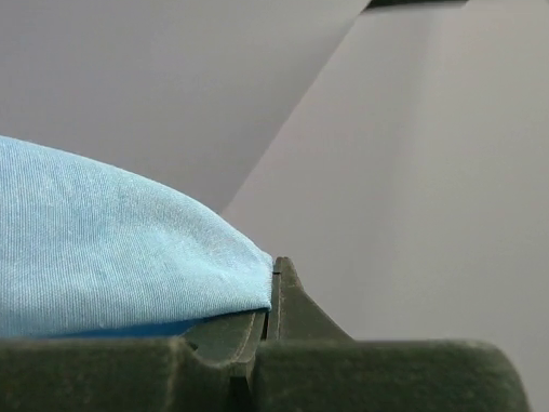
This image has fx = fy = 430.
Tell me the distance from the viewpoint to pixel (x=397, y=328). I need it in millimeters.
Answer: 466 millimeters.
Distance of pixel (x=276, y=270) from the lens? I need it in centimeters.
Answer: 13 centimeters.
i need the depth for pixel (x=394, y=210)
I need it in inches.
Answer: 21 inches.
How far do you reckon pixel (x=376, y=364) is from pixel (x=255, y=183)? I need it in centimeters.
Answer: 70 centimeters.
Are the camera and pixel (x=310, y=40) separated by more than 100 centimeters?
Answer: No.
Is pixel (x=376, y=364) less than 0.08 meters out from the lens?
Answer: Yes.
